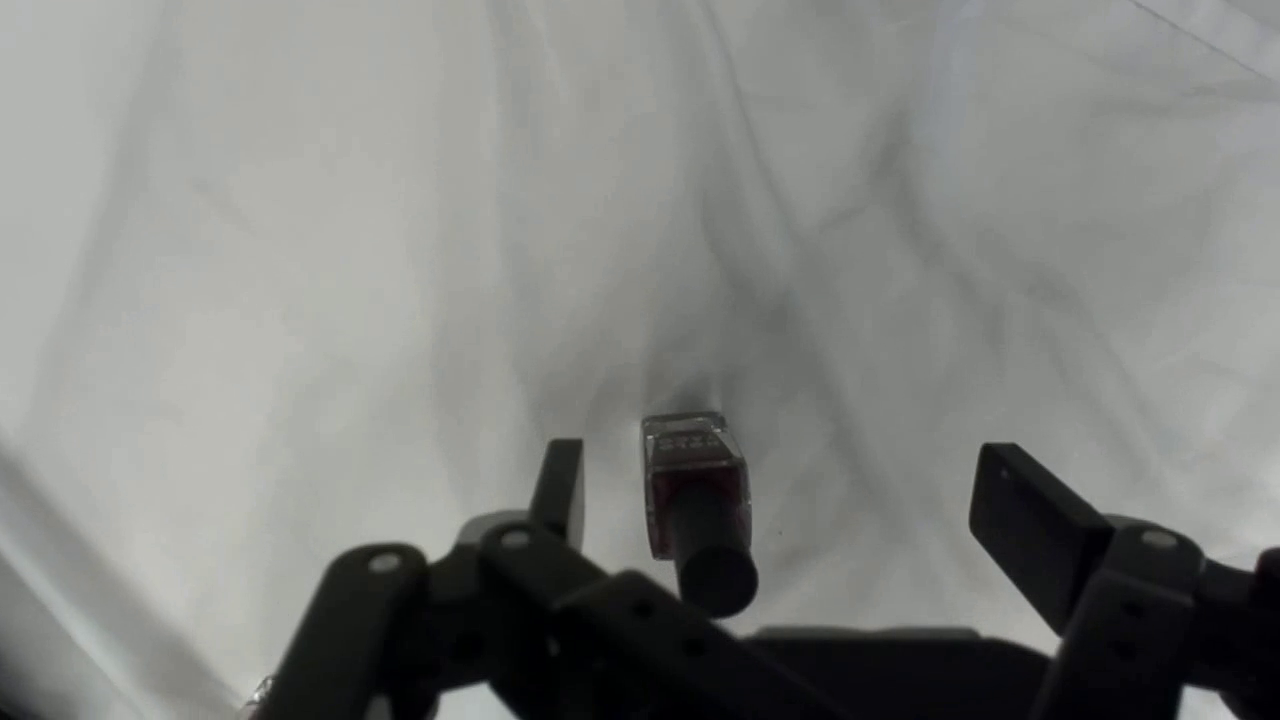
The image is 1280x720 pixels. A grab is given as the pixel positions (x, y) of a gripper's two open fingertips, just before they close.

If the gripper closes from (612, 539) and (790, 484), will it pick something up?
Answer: Yes

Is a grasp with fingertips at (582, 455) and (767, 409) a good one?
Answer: No

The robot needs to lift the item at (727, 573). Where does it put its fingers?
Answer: [[625, 529], [777, 497]]

